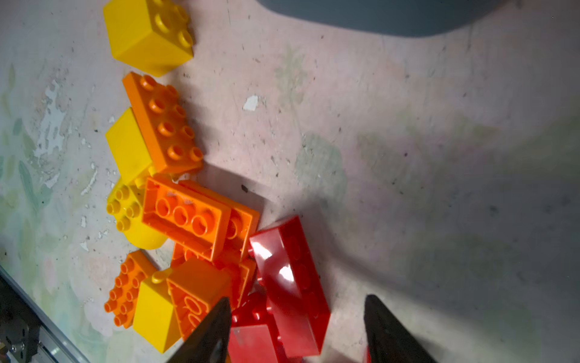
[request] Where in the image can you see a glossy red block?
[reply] (x=282, y=261)
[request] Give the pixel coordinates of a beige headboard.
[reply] beige headboard not visible
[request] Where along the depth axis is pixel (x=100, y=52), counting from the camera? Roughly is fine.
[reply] 7 in
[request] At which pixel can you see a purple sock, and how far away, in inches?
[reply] not visible
